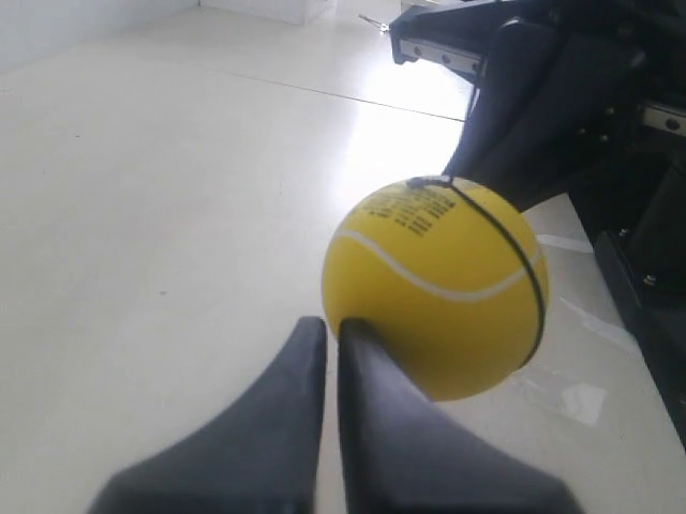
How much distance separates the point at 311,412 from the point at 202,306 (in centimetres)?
29.6

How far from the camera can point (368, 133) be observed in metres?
0.668

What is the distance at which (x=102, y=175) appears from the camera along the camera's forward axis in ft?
1.595

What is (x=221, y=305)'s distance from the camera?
1.187ft

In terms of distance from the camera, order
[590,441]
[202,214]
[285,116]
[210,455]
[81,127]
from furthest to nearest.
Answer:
[285,116] > [81,127] > [202,214] > [590,441] > [210,455]

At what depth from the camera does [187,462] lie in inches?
2.33

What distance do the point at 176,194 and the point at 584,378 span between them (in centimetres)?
35.8

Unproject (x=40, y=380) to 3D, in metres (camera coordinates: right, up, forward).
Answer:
(-0.165, -0.081, 0.292)

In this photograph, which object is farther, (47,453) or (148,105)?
(148,105)

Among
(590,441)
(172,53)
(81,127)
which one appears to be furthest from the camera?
(172,53)

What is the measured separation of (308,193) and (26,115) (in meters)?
0.322

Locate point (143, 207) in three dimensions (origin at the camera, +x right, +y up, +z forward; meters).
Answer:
(-0.169, 0.022, 0.451)

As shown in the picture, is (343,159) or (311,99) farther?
(311,99)

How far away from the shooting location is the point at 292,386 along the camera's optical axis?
0.084 m

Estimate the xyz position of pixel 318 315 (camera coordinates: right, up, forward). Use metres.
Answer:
(-0.016, -0.058, 0.368)

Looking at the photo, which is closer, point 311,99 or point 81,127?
point 81,127

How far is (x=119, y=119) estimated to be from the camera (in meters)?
0.593

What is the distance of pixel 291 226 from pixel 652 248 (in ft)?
0.969

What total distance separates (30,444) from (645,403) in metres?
0.358

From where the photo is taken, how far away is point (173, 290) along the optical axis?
367mm

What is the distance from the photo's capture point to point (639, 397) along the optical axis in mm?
346

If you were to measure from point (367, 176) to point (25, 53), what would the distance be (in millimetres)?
482

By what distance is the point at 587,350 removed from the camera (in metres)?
0.379
